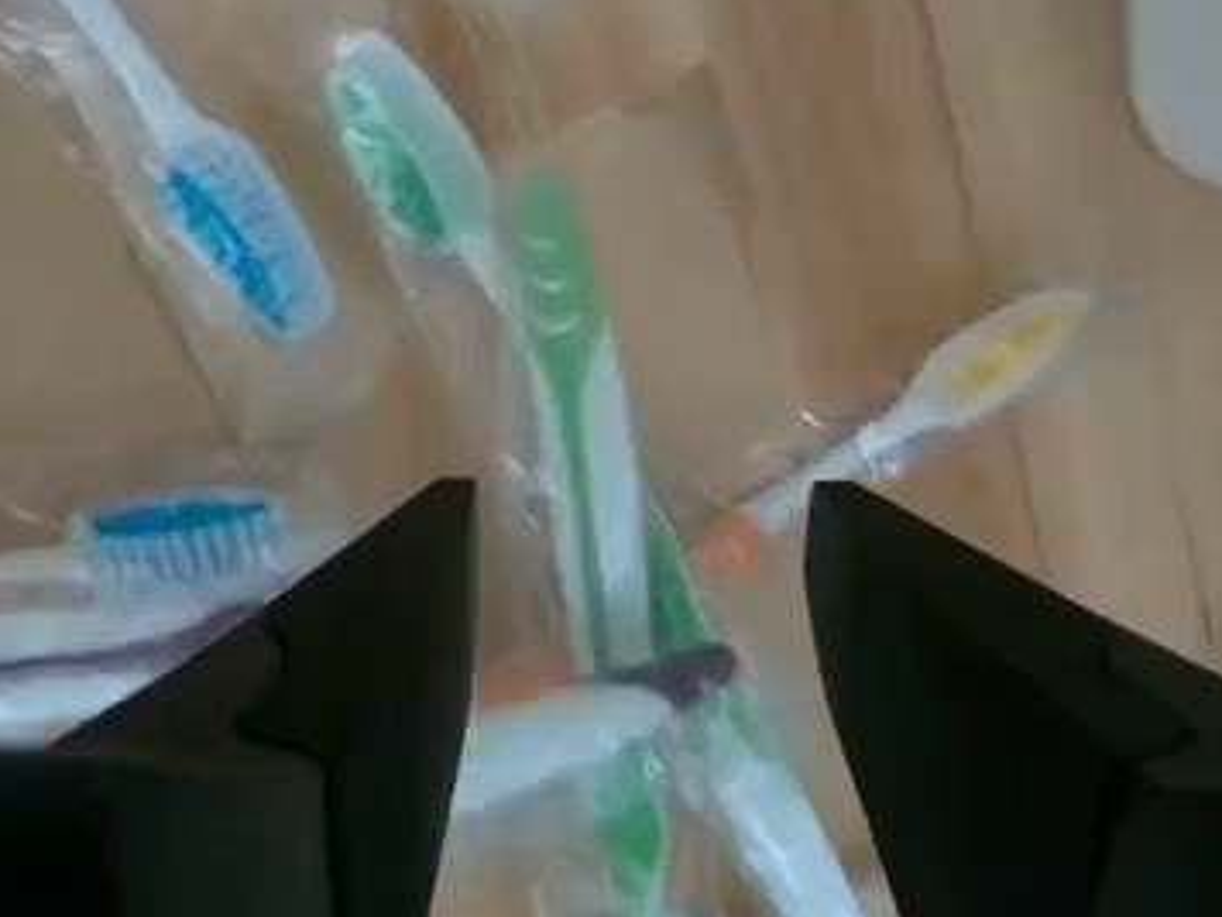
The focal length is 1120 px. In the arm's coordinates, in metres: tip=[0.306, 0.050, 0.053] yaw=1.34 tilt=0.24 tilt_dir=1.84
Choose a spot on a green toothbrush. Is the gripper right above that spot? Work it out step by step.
Green toothbrush: pixel (557, 365)
Spot straight below the gripper: (519, 355)
Offset right in the picture ≈ 0.006 m
Offset up in the picture ≈ -0.002 m
Picture right, in the arm's axes = (cos(yaw), sin(yaw)) = (cos(1.34), sin(1.34)) = (0.229, 0.973)
Picture up, in the arm's axes = (-sin(yaw), cos(yaw)) = (-0.973, 0.229)
Move = offset right · picture right + offset up · picture up = 0.006 · (0.229, 0.973) + (-0.002) · (-0.973, 0.229) = (0.003, 0.005) m
Goal = tip + move = (0.306, 0.050) + (0.003, 0.005) = (0.309, 0.055) m
Length of the move = √(0.003² + 0.005²) = 0.006 m
Lined up (within 0.02 m)? 0.006 < 0.02, so yes
